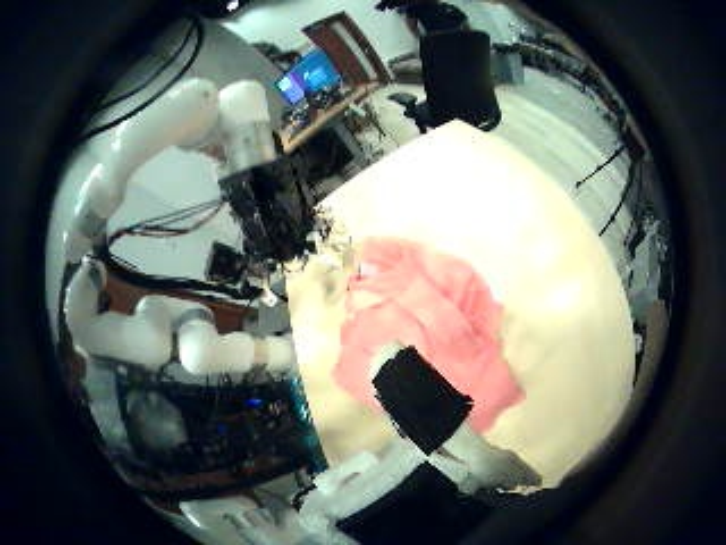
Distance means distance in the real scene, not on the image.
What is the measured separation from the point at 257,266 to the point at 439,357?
334 mm

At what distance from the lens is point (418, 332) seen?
23.0 centimetres

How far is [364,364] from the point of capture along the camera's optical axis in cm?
25.5

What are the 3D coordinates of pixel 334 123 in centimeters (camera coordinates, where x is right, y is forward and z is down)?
(-15.9, 94.9, -99.4)

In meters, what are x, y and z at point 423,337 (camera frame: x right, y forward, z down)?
(0.095, 0.228, 0.100)

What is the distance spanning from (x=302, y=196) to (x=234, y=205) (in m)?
0.10

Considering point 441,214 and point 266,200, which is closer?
point 266,200

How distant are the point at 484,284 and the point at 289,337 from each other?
50.8cm

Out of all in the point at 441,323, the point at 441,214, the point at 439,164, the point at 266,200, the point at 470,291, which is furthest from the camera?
the point at 439,164

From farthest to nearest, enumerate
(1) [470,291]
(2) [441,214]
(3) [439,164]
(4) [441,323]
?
(3) [439,164] > (2) [441,214] > (1) [470,291] > (4) [441,323]

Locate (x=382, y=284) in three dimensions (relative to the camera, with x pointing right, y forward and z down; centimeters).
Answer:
(3.7, 25.1, 2.5)

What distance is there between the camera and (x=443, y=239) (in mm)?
323

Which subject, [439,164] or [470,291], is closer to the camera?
[470,291]

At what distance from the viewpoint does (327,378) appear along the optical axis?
0.34 m

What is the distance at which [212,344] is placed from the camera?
253 mm

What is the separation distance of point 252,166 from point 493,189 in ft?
1.47

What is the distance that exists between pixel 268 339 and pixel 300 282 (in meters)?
0.18

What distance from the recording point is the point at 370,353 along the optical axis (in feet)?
0.82

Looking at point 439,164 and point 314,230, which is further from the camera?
point 439,164

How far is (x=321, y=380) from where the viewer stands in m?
0.35

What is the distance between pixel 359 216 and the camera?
0.46m

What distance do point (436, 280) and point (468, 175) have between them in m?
0.28

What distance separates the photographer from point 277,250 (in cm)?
22.8
